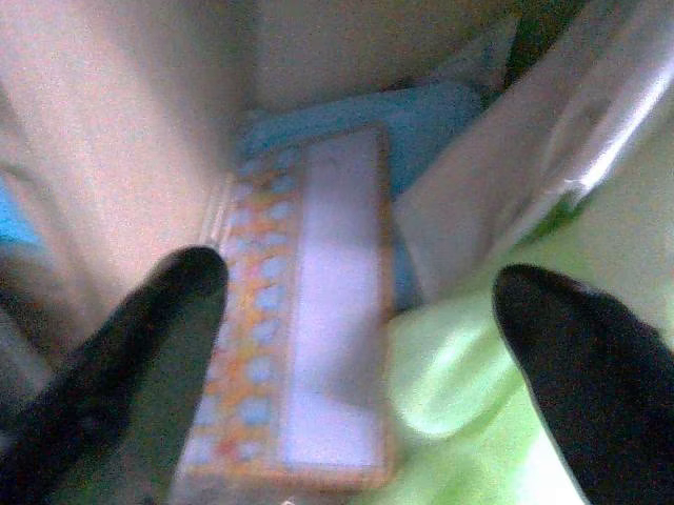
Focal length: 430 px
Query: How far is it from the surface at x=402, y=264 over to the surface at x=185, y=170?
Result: 23.8 centimeters
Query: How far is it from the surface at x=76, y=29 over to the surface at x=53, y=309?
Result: 19.8 centimeters
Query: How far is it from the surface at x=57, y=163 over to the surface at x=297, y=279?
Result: 23.6 centimeters
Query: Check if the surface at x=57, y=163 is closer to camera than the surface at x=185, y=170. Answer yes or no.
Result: Yes
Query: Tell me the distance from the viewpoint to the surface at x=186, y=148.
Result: 43.1 centimeters
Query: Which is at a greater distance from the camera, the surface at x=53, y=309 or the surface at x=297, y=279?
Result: The surface at x=297, y=279
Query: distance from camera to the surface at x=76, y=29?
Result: 26.2 centimeters
